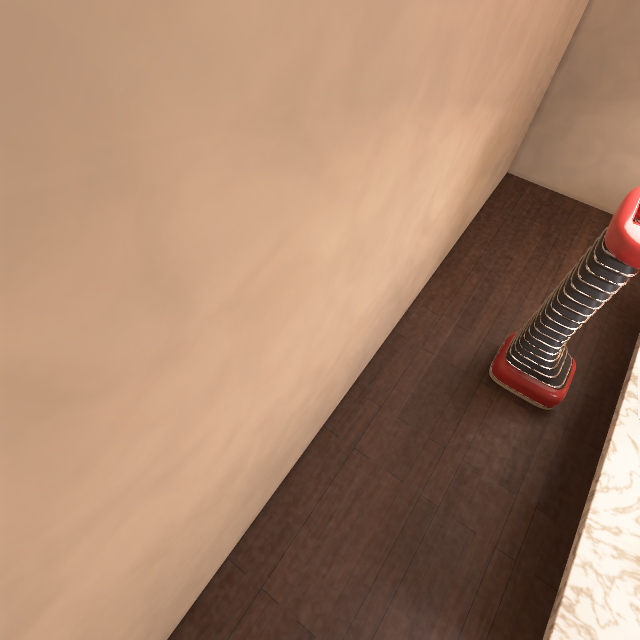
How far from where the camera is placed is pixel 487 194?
4076 mm

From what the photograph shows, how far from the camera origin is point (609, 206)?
13.625 feet

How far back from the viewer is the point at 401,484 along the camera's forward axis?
2680 millimetres

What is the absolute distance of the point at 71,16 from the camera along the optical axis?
0.41 metres

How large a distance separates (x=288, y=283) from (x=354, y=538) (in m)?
1.99

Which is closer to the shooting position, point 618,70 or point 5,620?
point 5,620

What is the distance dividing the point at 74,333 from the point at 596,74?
453.4 cm

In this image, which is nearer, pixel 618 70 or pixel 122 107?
pixel 122 107

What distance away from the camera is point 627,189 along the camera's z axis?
3951 millimetres

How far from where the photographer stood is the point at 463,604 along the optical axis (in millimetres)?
2326

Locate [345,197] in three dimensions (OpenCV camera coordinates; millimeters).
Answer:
(77, -369, 1212)

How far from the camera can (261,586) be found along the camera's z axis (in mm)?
2353

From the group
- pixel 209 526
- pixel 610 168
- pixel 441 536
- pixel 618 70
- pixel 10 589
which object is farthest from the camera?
pixel 610 168

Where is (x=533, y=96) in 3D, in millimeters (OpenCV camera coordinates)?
(1760, -1842, 3319)

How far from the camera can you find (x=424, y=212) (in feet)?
7.12

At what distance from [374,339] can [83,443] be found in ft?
7.42

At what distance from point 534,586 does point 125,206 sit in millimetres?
2944

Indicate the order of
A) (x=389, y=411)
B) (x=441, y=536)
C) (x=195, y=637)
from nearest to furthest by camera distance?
(x=195, y=637) → (x=441, y=536) → (x=389, y=411)

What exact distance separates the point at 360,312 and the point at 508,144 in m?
2.51

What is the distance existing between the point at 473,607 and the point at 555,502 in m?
0.86

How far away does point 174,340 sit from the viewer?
853 millimetres

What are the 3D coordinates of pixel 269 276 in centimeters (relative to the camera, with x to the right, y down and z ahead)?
(-13.3, -11.5, 106.3)

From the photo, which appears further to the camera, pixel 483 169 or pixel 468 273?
pixel 468 273
